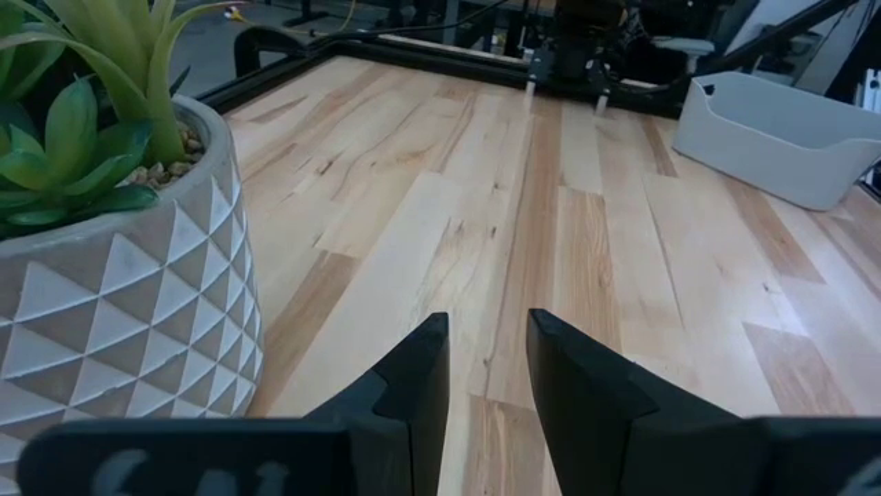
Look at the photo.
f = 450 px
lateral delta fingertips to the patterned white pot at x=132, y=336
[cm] left by 10.3 centimetres
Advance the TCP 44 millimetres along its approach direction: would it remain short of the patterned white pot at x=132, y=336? no
